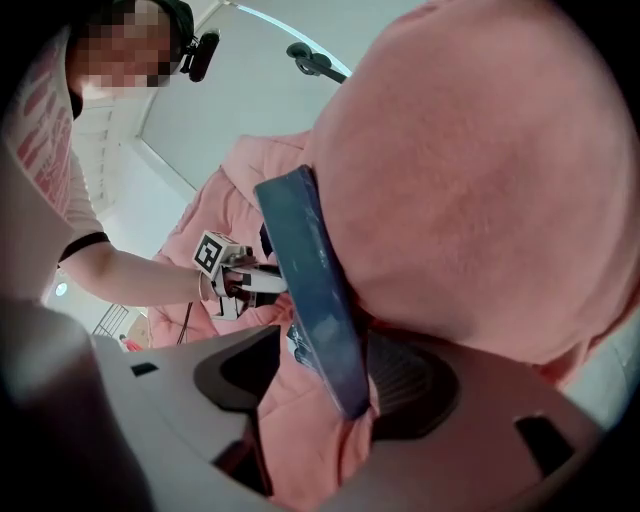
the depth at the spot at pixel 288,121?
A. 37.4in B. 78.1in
A. 37.4in
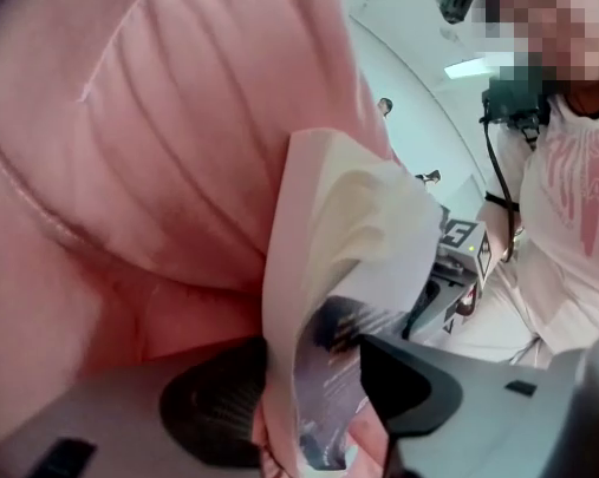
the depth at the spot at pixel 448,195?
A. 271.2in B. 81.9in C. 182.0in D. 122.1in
D. 122.1in
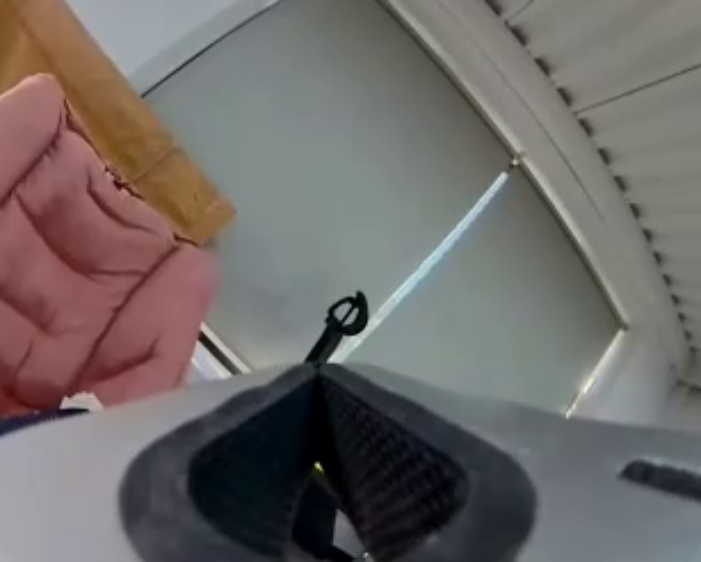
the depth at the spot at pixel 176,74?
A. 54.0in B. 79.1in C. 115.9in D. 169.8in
A. 54.0in
